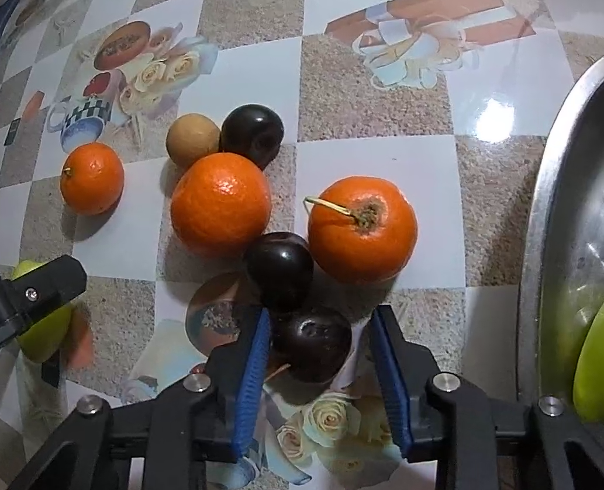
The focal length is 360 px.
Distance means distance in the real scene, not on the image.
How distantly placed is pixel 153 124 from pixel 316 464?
18.2 cm

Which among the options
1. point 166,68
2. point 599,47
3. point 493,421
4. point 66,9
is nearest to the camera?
point 493,421

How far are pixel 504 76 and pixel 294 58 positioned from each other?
10.0 centimetres

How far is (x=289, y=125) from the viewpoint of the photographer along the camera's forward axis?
15.2 cm

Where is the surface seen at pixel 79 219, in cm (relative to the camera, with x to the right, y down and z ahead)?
(-12.9, -1.3, 17.9)

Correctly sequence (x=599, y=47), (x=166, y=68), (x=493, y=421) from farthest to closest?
1. (x=166, y=68)
2. (x=599, y=47)
3. (x=493, y=421)

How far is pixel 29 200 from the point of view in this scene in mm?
198

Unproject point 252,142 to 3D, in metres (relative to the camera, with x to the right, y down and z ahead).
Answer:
(-0.020, -0.040, 0.137)

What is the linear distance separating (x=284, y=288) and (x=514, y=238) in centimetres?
8.8

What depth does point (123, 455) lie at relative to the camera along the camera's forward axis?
0.065 m

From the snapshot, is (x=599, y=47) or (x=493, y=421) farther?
(x=599, y=47)

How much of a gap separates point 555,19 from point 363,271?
0.166 metres

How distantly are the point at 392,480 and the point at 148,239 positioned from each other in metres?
0.152

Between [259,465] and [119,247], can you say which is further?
[119,247]

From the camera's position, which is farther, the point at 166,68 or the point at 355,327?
the point at 166,68

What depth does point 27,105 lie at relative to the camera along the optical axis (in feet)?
0.733

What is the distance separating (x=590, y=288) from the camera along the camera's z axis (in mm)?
107

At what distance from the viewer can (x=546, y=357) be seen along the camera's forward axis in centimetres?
9.3

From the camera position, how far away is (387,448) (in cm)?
11.9

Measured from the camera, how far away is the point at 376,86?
14.4cm

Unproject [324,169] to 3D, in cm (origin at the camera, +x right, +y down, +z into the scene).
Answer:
(0.9, -3.1, 14.5)

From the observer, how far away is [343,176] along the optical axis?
0.466 feet

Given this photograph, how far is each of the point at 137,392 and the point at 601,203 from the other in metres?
0.225
